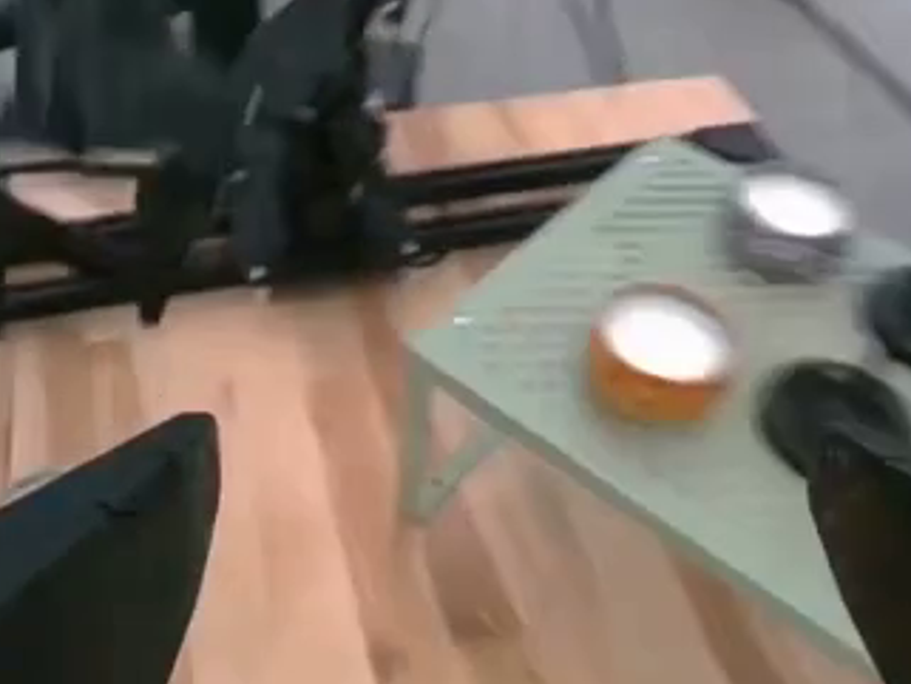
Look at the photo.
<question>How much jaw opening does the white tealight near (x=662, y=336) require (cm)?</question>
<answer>I'd say 5.3 cm.</answer>
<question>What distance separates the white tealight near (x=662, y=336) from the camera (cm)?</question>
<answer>Approximately 39.0 cm.</answer>
